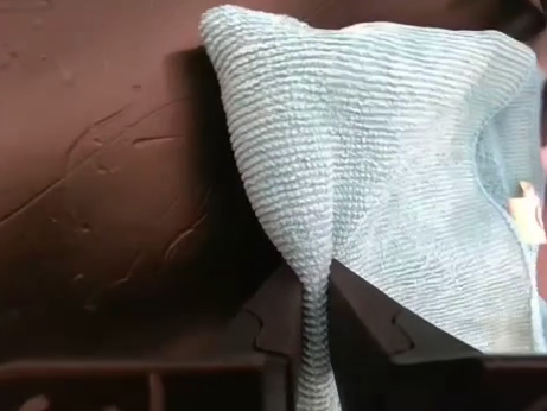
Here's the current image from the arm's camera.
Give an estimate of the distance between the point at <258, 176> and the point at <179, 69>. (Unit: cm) 3.6 cm.
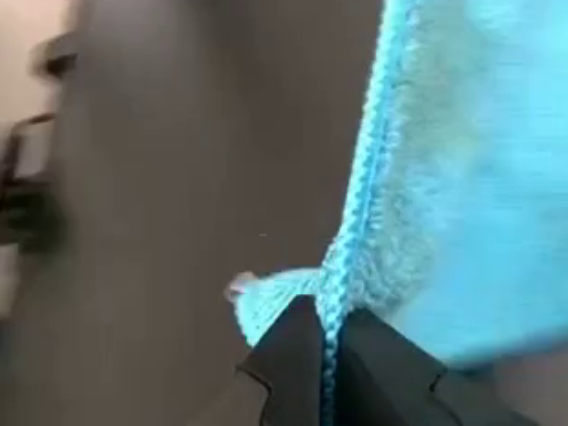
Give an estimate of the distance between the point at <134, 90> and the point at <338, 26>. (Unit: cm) 15.9 cm.
